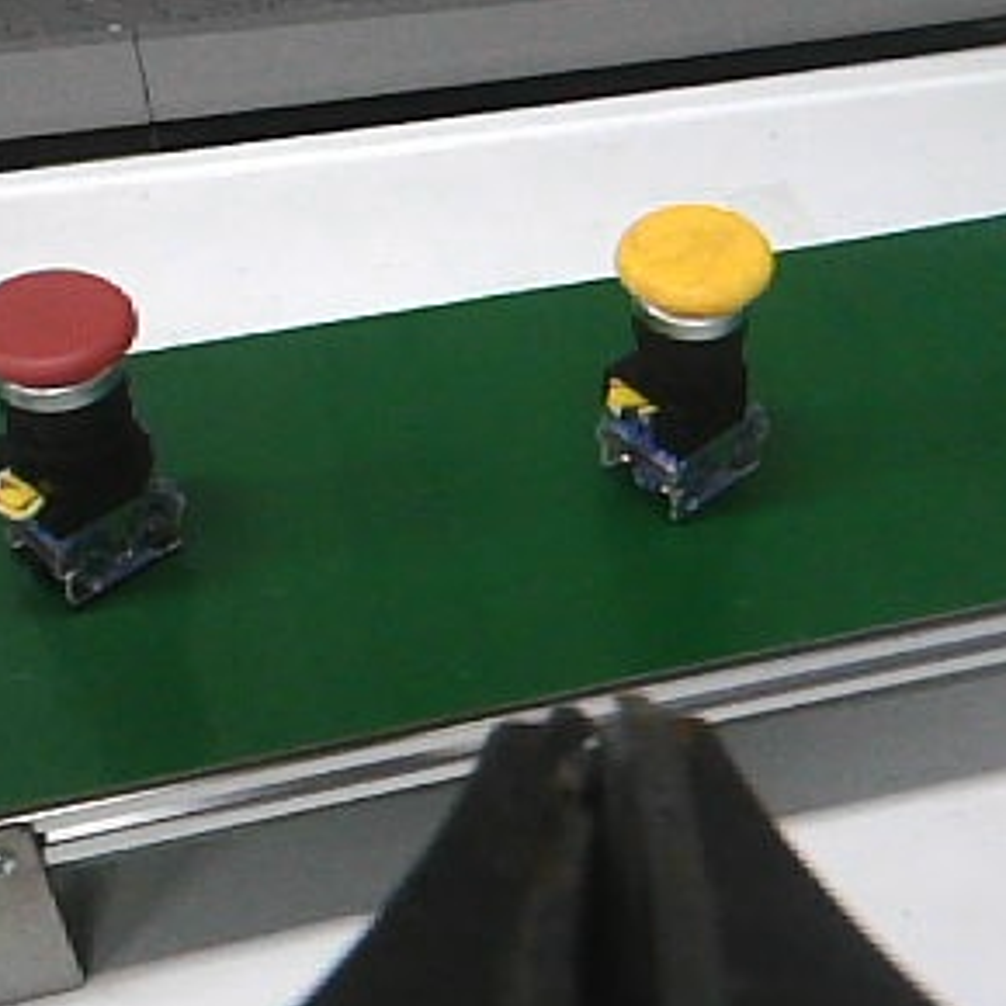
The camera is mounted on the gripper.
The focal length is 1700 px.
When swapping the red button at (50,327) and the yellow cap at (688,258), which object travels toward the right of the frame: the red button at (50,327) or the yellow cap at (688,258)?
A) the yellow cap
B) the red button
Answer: B
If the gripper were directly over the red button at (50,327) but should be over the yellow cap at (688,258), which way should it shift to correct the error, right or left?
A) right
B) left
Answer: A
